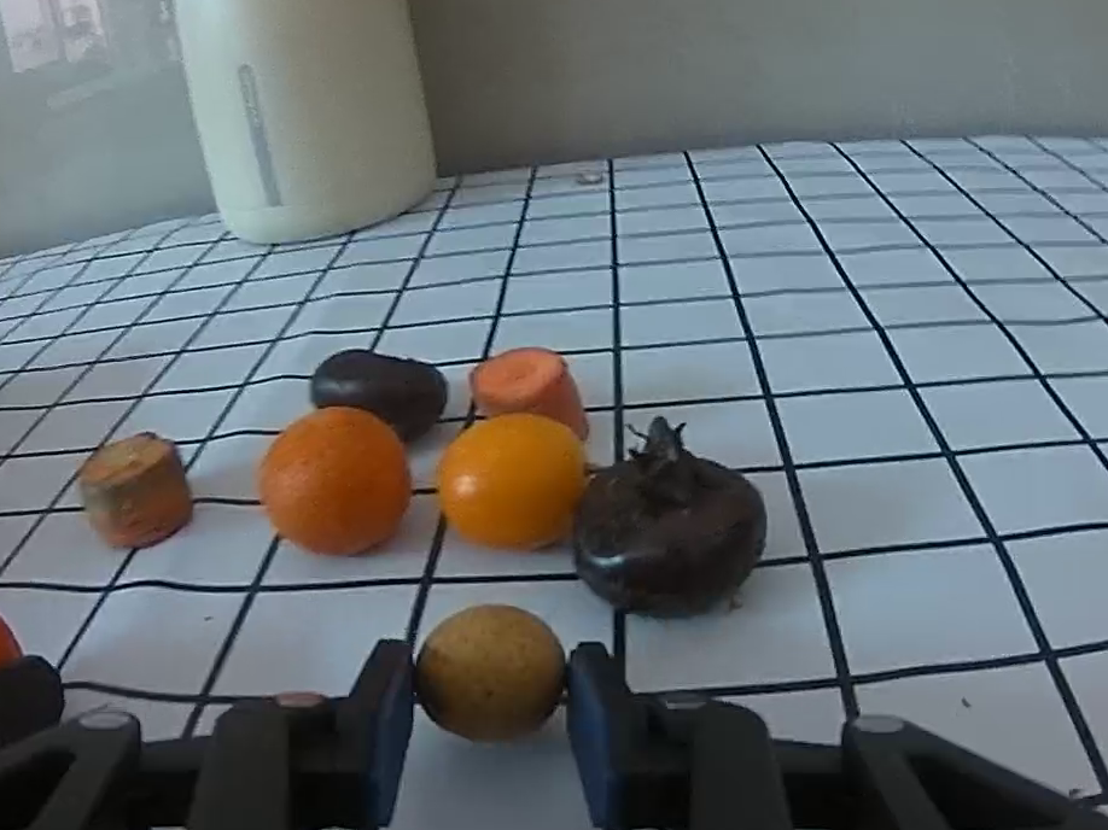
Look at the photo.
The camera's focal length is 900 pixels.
the orange fruit seen at <334, 483> distance from lens (mm) = 216
width across the orange fruit seen at <334, 483> (mm) = 38
gripper opening for the dark wrinkled fruit seen at <670, 532> (mm) = 40
the dark wrinkled fruit seen at <670, 532> depth estimate (mm) = 184
the small tan fruit seen at <489, 662> depth value (mm) = 133
